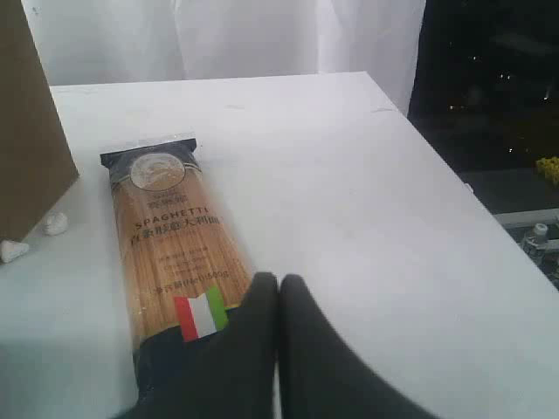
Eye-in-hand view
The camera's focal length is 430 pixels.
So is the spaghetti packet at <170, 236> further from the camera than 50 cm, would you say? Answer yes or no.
No.
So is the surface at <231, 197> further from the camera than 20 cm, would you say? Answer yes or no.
Yes.
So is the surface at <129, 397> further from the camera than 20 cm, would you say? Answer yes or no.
Yes.
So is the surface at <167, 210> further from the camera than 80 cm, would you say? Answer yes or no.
No.
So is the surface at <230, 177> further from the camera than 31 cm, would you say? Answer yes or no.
Yes.
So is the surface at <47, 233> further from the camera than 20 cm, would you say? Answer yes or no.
Yes.
